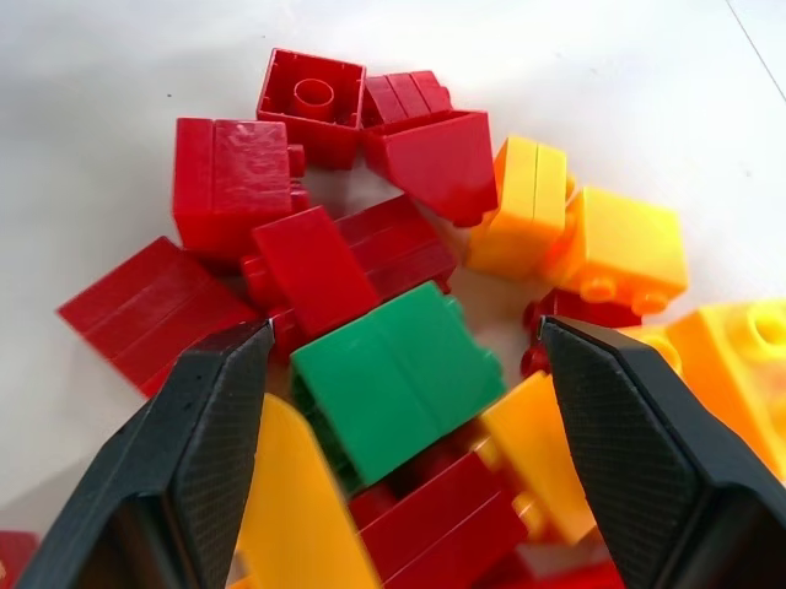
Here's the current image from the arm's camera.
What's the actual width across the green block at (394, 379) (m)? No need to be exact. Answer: 0.04
